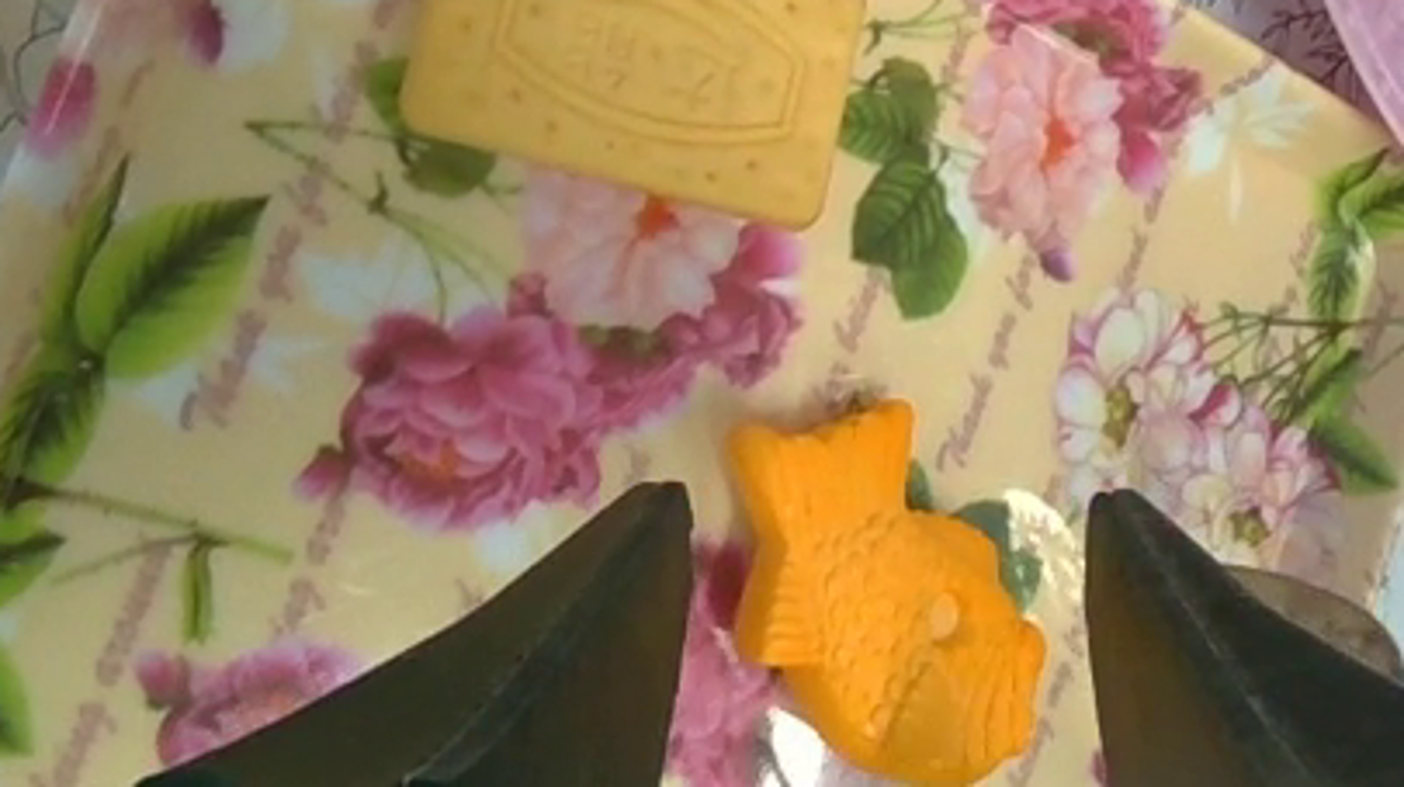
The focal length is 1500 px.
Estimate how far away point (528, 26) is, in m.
0.178
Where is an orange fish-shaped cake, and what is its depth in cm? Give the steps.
Location: (899, 643)
Opposite edges: (783, 434), (963, 782)
Size in the image = √((963 − 783)² + (782 − 434)²) = 392 px
Real size ≈ 5.6 cm
Depth = focal length × real size / size in the image = 1500 × 5.6 / 392 = 21.4 cm
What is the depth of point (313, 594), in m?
0.181
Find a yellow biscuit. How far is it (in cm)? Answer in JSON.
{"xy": [632, 39], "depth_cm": 18.5}
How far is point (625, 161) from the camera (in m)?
0.186
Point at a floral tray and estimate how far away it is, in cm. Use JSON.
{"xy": [327, 348], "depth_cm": 17.9}
